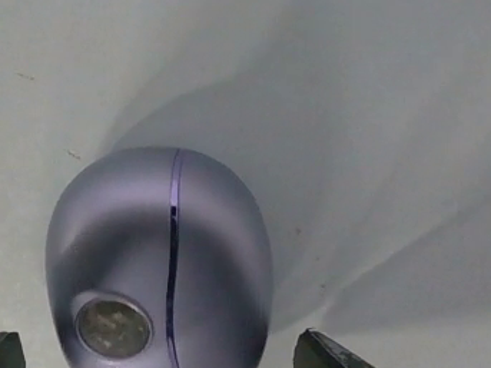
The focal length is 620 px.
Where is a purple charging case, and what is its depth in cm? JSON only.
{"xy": [158, 301], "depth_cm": 12.1}
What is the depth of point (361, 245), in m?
0.141
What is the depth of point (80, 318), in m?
0.126
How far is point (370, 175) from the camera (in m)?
0.133
